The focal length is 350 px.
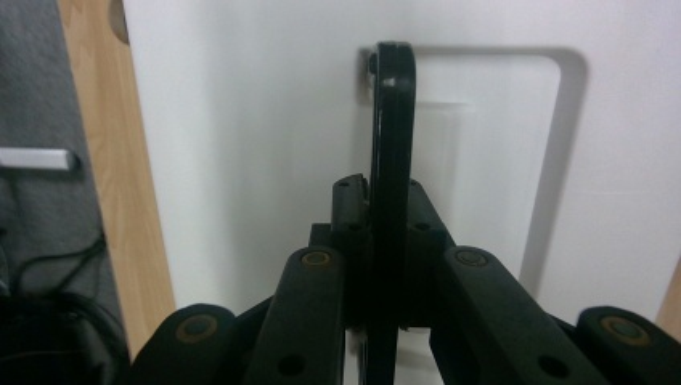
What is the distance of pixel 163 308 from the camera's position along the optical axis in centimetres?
40.6

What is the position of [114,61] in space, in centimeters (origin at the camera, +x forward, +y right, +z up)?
(35.0, -22.9, 13.3)

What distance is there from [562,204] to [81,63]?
467 mm

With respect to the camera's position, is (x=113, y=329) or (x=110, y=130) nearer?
(x=110, y=130)

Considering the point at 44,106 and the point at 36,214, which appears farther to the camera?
the point at 36,214

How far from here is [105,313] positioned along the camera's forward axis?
1.337 metres

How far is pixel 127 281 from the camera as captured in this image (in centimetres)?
41.3

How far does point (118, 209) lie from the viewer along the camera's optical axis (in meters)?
0.393

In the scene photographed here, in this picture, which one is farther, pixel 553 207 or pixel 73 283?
pixel 73 283

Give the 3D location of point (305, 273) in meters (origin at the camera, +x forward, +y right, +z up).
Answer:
(0.074, -0.007, -0.017)

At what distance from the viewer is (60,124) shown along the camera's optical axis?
1.178m

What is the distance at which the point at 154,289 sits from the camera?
0.402 meters

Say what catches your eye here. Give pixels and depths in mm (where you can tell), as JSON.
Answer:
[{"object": "white lid", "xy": [264, 145]}, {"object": "thin black handle", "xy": [392, 145], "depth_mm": 79}]

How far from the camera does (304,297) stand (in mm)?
67

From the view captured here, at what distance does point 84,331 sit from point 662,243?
74.86 inches

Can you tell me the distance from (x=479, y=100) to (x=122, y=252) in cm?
41.0

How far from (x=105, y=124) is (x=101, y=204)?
9.3 centimetres

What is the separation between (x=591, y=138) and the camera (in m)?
0.224
